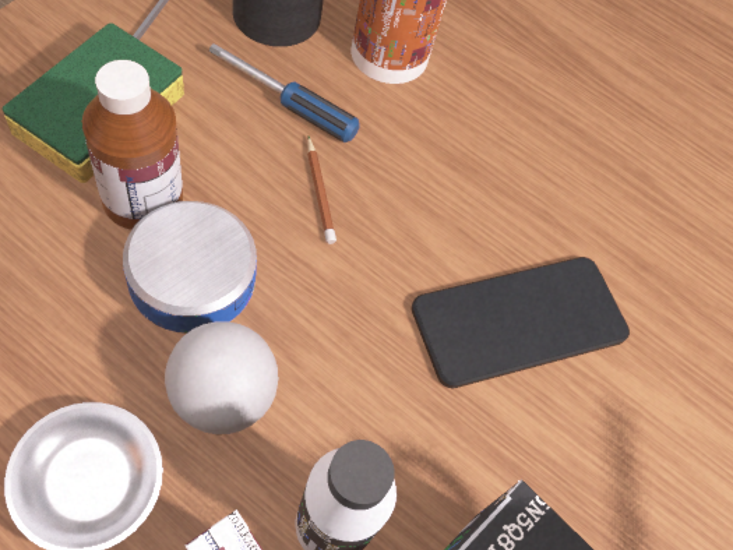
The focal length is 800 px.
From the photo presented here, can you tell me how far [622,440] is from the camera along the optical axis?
20.68 inches

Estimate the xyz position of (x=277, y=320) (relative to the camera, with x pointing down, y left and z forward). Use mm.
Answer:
(30, 60, 529)

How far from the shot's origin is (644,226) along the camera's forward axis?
24.11 inches

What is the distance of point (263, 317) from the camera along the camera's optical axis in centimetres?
52.9

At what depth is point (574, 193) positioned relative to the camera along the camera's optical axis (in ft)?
2.028

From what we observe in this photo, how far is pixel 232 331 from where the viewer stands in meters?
0.454

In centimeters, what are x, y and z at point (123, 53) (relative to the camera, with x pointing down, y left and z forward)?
(-16.3, 17.9, 58.3)

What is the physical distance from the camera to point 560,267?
573mm

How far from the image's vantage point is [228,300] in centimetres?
49.5

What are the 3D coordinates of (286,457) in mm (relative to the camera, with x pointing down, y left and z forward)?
(112, 49, 486)

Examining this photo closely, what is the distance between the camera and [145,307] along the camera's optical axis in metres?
0.495

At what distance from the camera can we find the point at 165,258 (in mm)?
500
